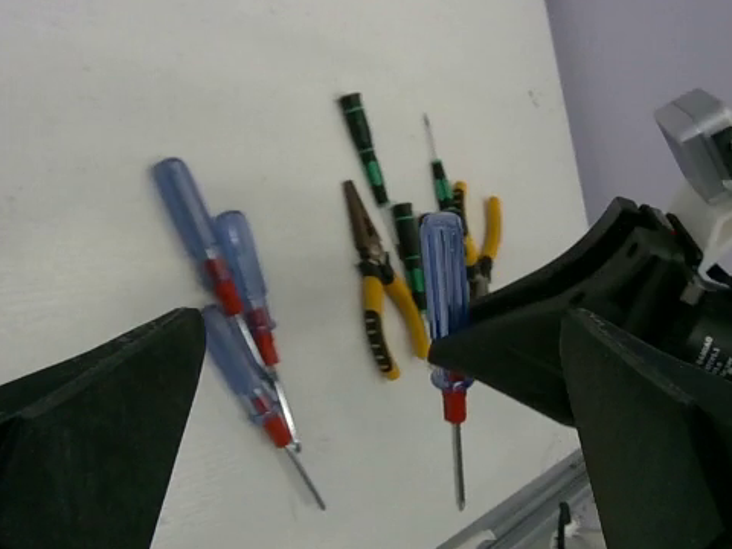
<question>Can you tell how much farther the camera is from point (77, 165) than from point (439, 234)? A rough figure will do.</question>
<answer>That's about 5 cm.</answer>
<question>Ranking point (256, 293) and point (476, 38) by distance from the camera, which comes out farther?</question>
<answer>Point (476, 38) is further away.</answer>
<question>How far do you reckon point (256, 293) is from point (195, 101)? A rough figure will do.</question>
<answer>Looks like 13 cm.</answer>
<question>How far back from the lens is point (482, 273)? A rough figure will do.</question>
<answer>Roughly 59 cm from the viewpoint.</answer>
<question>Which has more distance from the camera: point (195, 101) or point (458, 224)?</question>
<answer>That's point (195, 101).</answer>
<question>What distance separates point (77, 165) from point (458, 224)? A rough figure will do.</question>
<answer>Straight line: 21 cm.</answer>
